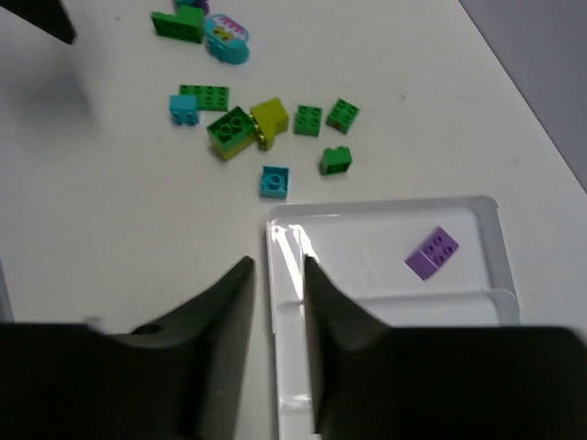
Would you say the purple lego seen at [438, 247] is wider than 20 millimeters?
yes
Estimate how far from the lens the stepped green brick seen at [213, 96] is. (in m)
Roughly 0.458 meters from the viewpoint.
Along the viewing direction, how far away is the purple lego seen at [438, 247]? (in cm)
Close to 41.3 centimeters.
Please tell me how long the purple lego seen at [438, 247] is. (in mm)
58 millimeters or so.
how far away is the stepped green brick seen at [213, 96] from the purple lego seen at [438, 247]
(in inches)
Somewhere around 13.1 inches.
